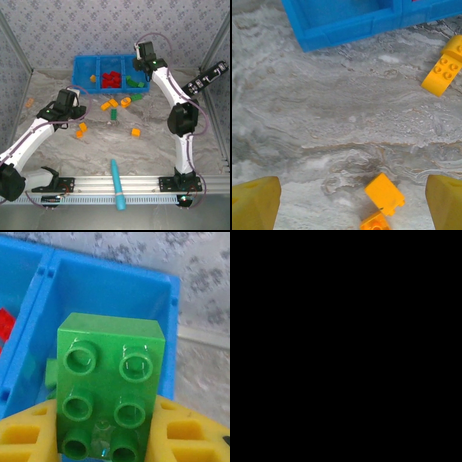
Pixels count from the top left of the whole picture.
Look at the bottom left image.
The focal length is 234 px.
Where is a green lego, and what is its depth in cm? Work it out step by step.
Location: (109, 376)
Edges: (56, 381), (155, 395)
Size in the image = √((155 - 56)² + (395 - 381)²) = 100 px
Actual size ≈ 3.2 cm
Depth = focal length · actual size / size in the image = 234 · 3.2 / 100 = 7.5 cm
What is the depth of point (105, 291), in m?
0.306
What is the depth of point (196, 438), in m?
0.067
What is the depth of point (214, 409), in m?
0.322
